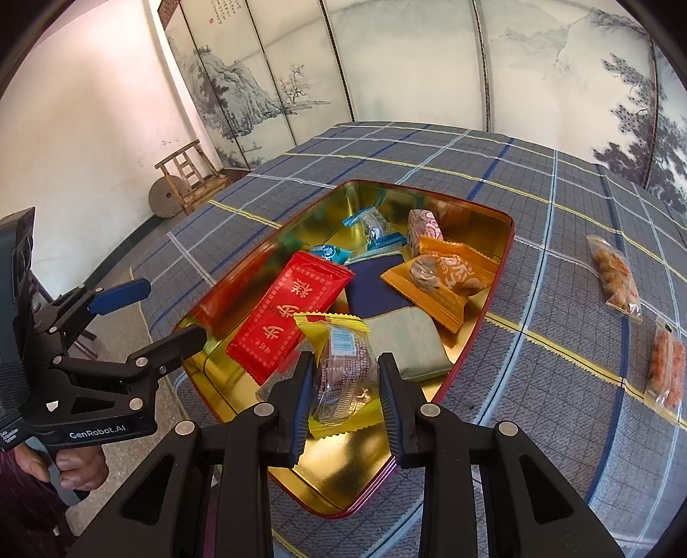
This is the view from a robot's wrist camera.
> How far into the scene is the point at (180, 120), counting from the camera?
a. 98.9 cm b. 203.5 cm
b
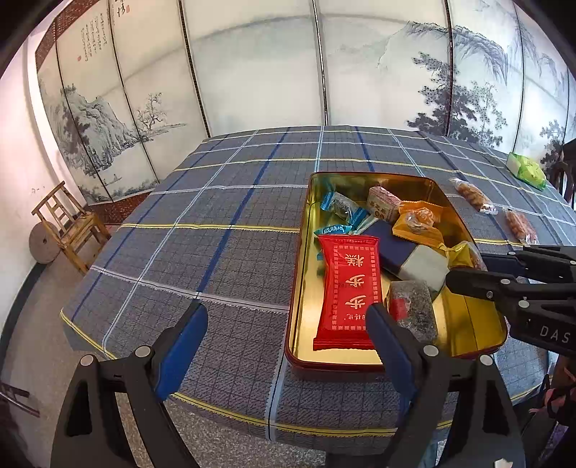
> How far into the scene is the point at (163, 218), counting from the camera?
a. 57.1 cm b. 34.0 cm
b
